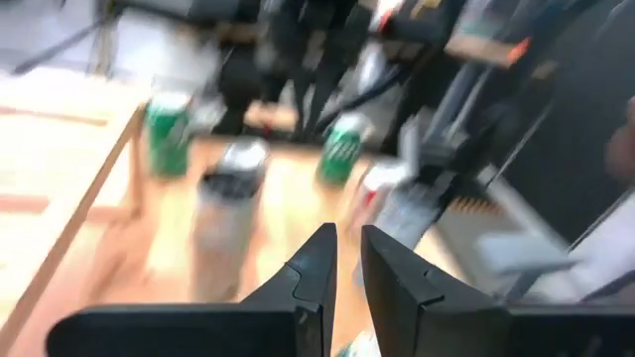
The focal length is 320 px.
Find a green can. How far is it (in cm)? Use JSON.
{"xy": [166, 109], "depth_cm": 44.6}
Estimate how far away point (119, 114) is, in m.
0.324
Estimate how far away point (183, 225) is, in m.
0.445
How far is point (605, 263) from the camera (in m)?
1.926
